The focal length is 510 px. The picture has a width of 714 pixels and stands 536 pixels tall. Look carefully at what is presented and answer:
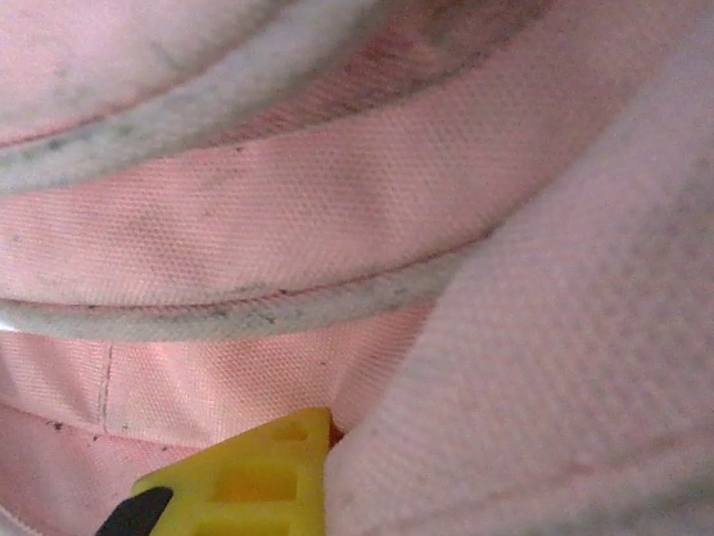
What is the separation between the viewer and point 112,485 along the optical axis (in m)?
0.113

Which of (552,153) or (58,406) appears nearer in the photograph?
(552,153)

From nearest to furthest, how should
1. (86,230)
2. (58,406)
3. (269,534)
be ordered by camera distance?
(269,534), (86,230), (58,406)

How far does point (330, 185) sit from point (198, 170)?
0.068 feet

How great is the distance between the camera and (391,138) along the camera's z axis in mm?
70

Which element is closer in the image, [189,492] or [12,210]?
[189,492]

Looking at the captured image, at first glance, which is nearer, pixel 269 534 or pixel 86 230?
pixel 269 534

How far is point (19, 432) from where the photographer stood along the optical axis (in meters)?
0.119

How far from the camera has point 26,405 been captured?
0.372ft

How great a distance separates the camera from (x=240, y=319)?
0.078 meters

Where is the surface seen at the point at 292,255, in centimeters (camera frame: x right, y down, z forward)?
(-1.0, -0.2, 7.4)

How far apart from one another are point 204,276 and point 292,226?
1.7 centimetres

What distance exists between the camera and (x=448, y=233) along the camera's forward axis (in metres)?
0.070

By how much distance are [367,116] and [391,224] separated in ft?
0.051

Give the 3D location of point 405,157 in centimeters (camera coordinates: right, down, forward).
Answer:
(0.7, -1.5, 6.9)

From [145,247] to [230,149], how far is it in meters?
0.021

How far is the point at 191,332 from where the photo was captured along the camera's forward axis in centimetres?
8.1

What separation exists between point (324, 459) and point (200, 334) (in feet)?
0.090

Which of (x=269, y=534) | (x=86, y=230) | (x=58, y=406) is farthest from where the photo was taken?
(x=58, y=406)

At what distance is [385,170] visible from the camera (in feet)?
0.229

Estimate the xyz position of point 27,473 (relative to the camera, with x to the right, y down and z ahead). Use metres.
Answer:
(-0.080, 0.050, 0.120)

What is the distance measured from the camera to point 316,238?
7.2cm
